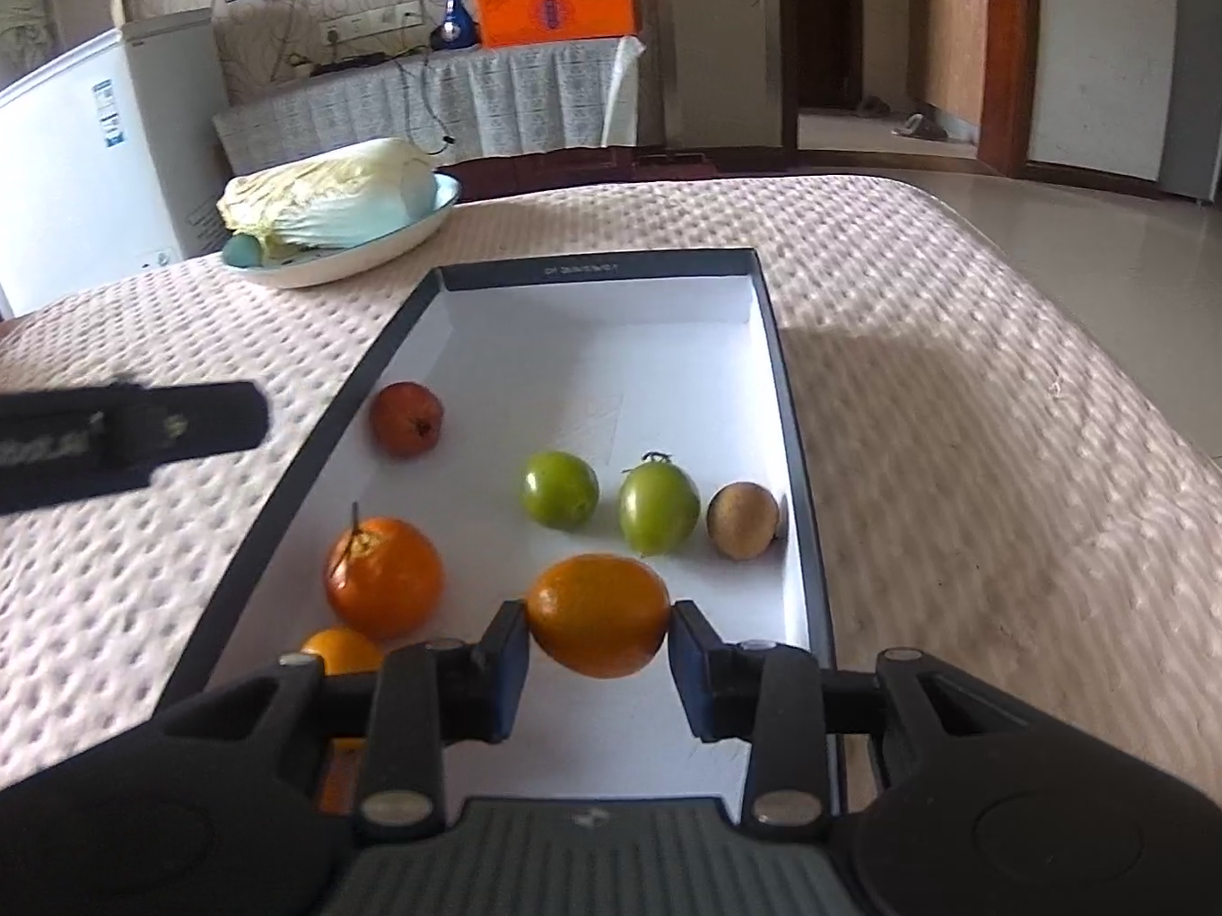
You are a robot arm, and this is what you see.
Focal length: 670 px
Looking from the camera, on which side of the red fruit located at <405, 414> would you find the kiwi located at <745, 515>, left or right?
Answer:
right
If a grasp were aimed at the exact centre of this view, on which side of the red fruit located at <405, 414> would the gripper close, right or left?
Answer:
right
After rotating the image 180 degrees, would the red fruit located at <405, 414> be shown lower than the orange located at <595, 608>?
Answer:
yes
